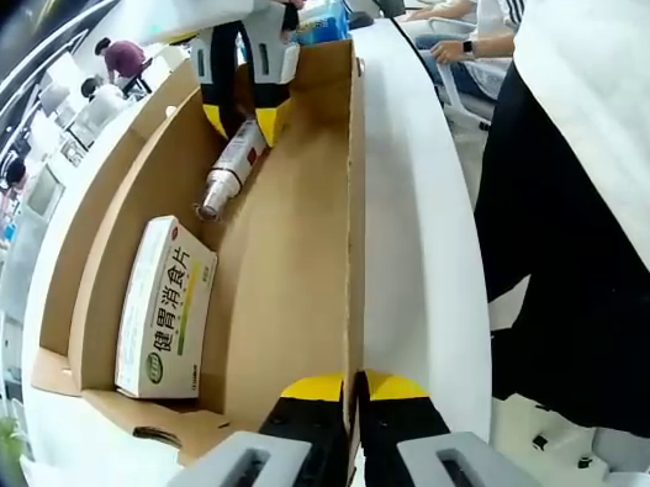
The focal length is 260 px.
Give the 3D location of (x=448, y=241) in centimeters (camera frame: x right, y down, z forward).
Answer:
(8.7, -0.3, 17.2)

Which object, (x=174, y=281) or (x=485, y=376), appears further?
(x=174, y=281)

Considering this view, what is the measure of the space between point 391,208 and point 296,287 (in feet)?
0.302

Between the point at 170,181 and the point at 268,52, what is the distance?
0.125 metres

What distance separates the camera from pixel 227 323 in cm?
18.1

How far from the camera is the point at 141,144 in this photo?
0.281 metres

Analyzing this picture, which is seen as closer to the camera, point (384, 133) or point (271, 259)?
point (271, 259)

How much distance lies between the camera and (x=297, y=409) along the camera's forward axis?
76 mm

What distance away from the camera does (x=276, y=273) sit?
0.620 ft

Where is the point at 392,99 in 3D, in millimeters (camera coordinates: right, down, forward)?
(74, -168, 262)

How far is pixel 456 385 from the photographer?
127 mm

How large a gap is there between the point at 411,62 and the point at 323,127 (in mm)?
202

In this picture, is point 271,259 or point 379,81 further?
point 379,81

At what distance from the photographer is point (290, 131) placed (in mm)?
263

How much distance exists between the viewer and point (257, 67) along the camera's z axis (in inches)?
6.18

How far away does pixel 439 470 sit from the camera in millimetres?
40

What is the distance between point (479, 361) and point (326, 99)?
262 mm

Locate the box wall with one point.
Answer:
[352, 205]
